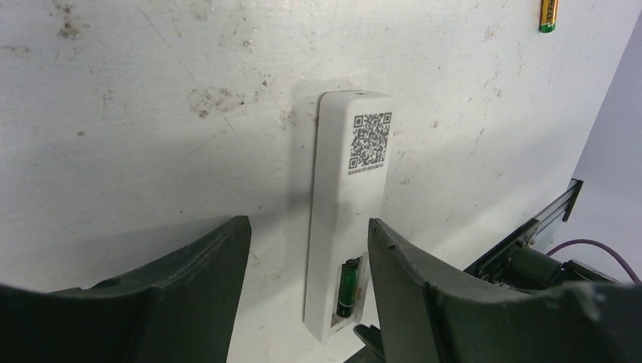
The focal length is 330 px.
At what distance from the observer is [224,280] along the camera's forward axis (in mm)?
111

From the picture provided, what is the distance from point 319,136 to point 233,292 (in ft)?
0.26

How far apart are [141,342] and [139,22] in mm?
91

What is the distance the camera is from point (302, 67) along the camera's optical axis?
14.1 centimetres

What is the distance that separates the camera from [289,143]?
15.2 centimetres

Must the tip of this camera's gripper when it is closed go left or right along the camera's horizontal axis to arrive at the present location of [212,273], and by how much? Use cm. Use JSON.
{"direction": "left", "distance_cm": 2.7}

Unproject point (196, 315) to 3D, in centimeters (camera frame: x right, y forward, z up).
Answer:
(-3.2, 8.6, -3.4)

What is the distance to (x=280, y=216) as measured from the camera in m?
0.17

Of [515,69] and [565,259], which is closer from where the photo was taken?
[515,69]

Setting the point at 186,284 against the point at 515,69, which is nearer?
the point at 186,284

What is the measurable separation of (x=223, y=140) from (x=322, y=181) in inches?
2.13

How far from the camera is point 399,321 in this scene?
0.286 feet

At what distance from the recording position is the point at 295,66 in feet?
0.46

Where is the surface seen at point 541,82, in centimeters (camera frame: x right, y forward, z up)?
(22.3, 32.4, 10.4)

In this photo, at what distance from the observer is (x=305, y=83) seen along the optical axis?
146mm

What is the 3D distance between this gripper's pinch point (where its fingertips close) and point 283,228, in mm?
25

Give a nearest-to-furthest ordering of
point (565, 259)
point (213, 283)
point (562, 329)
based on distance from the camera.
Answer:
point (562, 329)
point (213, 283)
point (565, 259)

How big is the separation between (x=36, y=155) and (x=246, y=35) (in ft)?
0.25

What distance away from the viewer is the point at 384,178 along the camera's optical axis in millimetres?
174

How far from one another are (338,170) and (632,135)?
2.187 ft

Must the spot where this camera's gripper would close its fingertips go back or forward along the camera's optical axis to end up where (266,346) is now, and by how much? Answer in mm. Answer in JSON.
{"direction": "forward", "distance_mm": 49}

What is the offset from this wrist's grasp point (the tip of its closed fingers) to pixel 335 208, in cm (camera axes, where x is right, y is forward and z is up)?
(1.3, 1.2, 0.6)

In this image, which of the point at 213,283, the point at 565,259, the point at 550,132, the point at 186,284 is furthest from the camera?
the point at 565,259

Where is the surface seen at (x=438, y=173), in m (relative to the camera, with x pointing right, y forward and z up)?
(0.093, 0.255, 0.009)

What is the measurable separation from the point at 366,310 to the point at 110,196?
0.21 m

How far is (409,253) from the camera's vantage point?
0.323 feet

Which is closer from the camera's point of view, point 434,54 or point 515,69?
point 434,54
